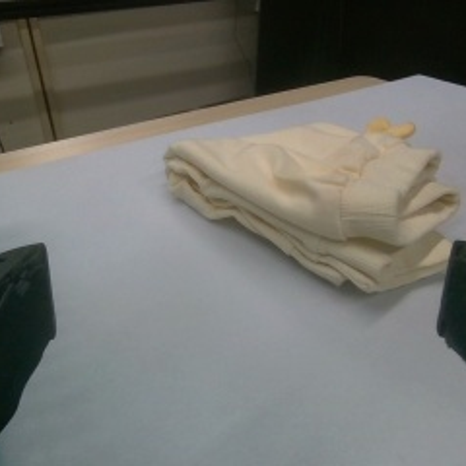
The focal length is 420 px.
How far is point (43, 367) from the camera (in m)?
0.207
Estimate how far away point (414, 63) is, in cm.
116.8
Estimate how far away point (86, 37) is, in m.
1.387
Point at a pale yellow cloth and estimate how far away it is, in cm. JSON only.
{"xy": [332, 189], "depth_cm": 23.6}
